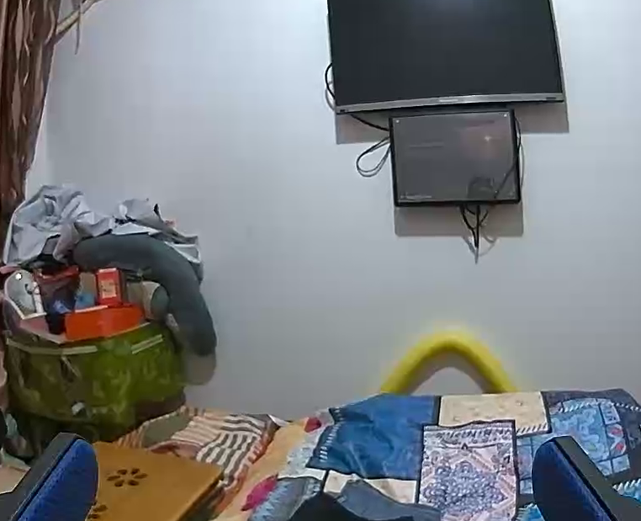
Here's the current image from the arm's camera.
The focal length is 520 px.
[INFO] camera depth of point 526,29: 1.41 m.
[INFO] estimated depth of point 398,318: 1.71 m.
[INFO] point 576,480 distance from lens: 0.09 m.
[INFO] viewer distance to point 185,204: 1.90 m.
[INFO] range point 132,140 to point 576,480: 2.09 m.
